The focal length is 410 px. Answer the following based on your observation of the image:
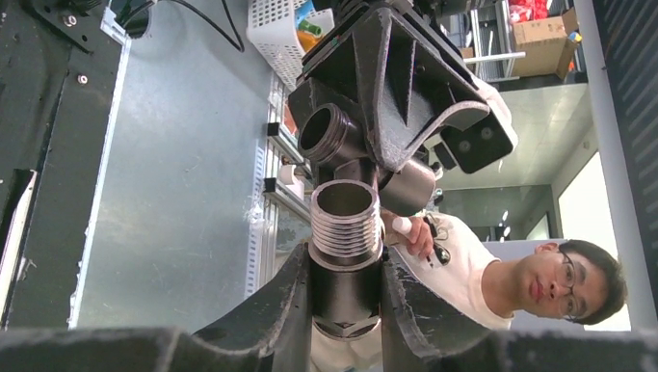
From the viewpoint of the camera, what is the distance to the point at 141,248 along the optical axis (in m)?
0.488

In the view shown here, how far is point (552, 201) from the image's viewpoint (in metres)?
4.617

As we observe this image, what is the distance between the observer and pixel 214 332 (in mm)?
73

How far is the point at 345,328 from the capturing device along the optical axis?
0.127 m

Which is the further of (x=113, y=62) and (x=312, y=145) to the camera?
(x=113, y=62)

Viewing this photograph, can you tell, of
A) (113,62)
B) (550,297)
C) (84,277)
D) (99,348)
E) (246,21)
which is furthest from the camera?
(550,297)

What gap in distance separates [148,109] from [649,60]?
4.036 m

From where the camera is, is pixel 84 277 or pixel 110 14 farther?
pixel 110 14

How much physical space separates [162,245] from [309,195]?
54.6 cm

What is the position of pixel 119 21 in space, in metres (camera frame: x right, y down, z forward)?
(-0.235, -0.185, 0.485)

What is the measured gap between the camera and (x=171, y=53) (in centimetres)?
57.7

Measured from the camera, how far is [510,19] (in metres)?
3.978

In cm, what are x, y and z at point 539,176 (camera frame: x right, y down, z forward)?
(249.5, -10.9, 476.5)

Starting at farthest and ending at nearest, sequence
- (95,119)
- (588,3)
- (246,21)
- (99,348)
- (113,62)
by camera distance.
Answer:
1. (588,3)
2. (246,21)
3. (113,62)
4. (95,119)
5. (99,348)

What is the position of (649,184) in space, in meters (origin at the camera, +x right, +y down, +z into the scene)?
(2.722, -0.014, 3.329)

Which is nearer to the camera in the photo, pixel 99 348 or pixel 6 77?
pixel 99 348

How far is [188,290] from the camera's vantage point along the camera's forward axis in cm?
56.8

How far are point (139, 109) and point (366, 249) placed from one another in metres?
0.468

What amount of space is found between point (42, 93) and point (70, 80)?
3.4 centimetres

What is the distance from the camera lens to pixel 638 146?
3.457 metres

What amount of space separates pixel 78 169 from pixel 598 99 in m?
4.480

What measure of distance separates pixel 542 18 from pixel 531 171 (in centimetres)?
167.3

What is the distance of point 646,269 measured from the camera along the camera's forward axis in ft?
11.133
